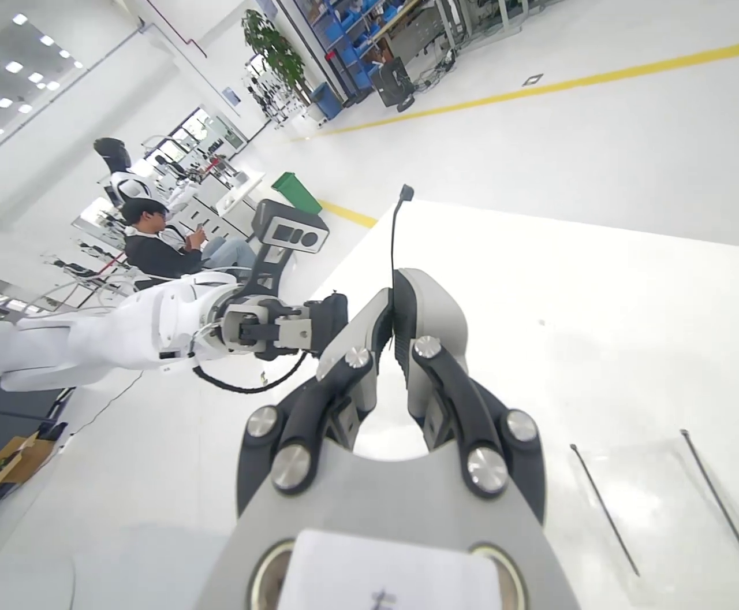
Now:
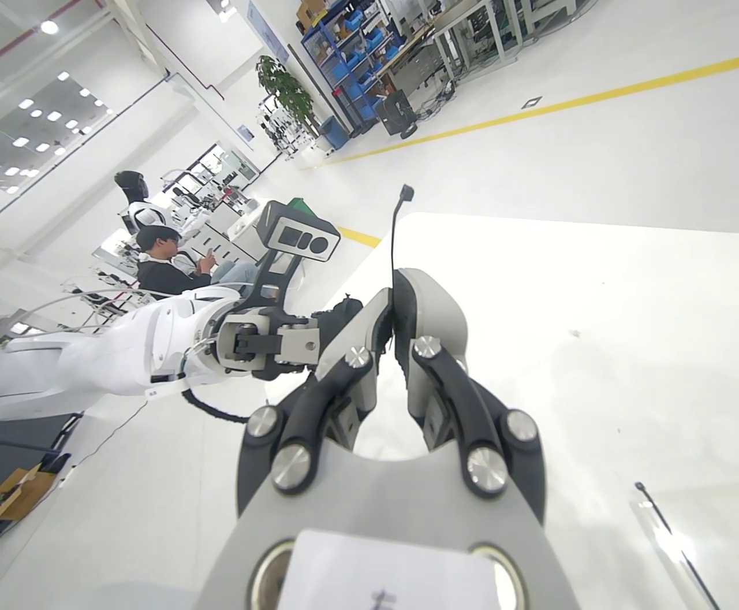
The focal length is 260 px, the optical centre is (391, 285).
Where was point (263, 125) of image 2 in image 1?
[250, 88]
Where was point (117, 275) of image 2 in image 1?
[100, 247]
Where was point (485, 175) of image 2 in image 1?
[482, 157]
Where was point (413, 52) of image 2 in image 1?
[413, 15]
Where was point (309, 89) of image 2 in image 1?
[300, 51]
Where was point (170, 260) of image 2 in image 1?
[157, 234]
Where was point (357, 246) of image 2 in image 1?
[351, 227]
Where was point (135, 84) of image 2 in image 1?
[106, 34]
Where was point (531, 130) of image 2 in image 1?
[531, 110]
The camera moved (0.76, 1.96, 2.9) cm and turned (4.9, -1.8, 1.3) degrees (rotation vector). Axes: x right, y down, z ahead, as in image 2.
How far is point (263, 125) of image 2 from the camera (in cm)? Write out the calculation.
In image 1: (250, 88)
Lens distortion: small
Without the rotation = (250, 88) rotated by (-4.9, 1.8, -1.3) degrees = (264, 127)
Shift in y = 127 - 125 = 2 px, too small to triangulate
Estimated depth: about 499.1 cm
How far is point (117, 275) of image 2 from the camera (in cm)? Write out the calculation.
In image 1: (100, 247)
Lens distortion: small
Without the rotation = (100, 247) rotated by (-4.9, 1.8, -1.3) degrees = (119, 277)
Shift in x = 119 - 117 = 2 px, too small to triangulate
Estimated depth: about 430.2 cm
